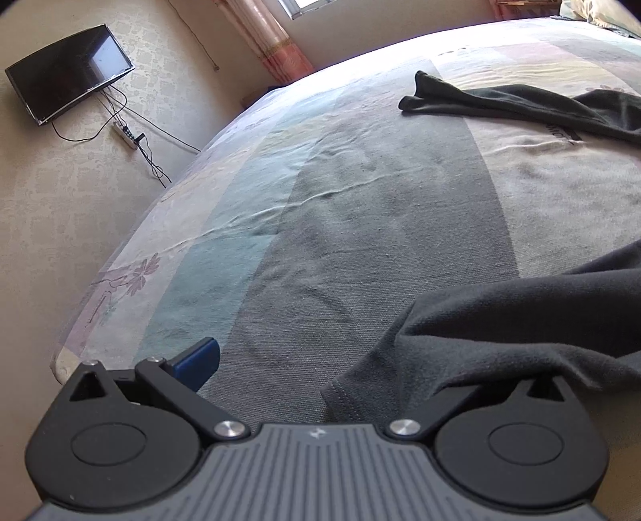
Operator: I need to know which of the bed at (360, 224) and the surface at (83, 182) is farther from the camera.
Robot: The surface at (83, 182) is more distant.
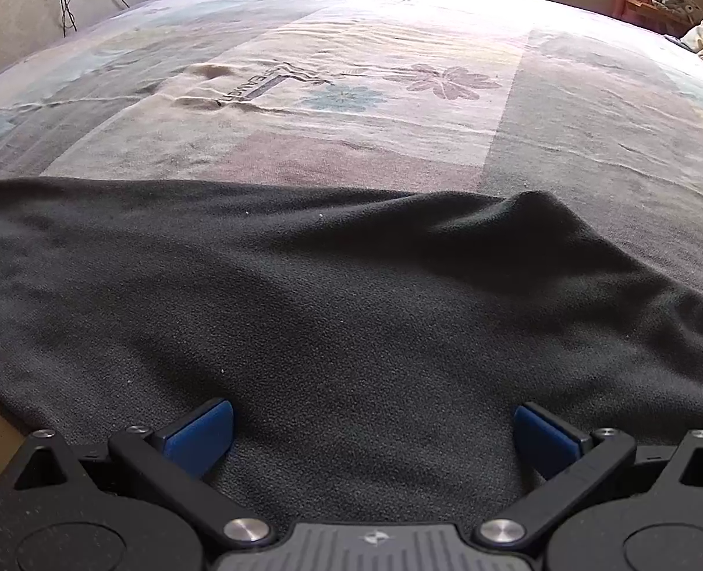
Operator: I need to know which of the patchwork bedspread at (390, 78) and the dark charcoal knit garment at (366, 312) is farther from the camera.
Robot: The patchwork bedspread is more distant.
